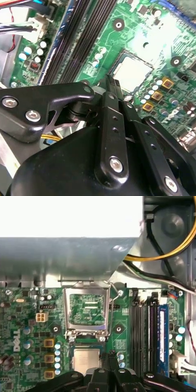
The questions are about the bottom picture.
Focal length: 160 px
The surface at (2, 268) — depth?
The surface at (2, 268) sits about 11.2 centimetres away.
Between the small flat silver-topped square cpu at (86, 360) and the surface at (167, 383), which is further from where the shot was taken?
The small flat silver-topped square cpu at (86, 360) is deeper.
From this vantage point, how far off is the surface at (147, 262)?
Estimated at 20.7 centimetres.
